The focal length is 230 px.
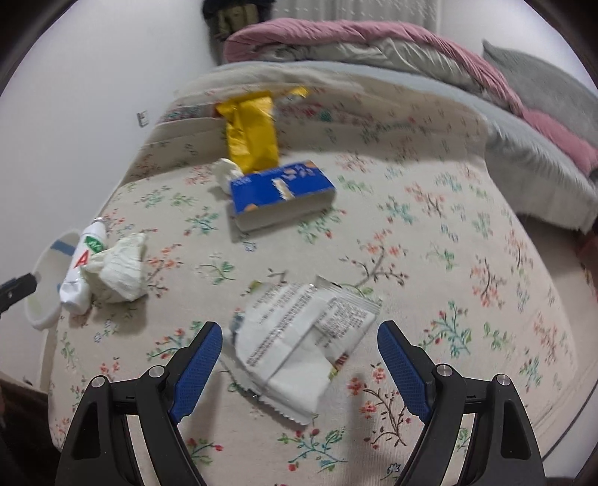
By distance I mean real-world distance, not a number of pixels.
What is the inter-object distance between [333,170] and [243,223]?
0.446ft

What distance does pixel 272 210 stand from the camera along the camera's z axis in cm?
19.1

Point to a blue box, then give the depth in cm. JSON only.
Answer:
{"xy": [280, 186], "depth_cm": 20.1}

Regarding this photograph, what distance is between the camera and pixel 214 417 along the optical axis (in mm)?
114

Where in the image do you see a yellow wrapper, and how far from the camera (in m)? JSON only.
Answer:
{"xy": [251, 130], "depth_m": 0.237}

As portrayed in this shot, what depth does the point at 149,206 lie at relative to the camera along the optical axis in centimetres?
23.6

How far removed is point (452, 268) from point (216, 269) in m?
0.204

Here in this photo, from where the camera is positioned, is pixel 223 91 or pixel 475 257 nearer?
pixel 475 257

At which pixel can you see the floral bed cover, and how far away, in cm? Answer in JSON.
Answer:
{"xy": [449, 232], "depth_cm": 20.0}

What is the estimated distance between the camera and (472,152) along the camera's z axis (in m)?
0.290

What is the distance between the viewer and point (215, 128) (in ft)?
0.831

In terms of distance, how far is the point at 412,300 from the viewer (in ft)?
0.525

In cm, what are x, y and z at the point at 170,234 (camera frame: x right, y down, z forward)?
(-13.0, -2.9, 20.5)

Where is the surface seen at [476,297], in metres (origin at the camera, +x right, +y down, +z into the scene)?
(0.154, 0.029, 0.157)

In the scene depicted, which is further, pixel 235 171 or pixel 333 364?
pixel 235 171

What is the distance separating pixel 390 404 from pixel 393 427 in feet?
0.053

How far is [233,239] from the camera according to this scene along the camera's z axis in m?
0.198

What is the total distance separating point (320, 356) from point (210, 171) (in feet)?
0.857

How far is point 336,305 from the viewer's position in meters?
0.149

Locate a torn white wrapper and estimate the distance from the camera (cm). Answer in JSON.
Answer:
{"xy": [317, 336], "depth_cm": 13.7}

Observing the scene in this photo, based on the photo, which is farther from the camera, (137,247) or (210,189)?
(210,189)
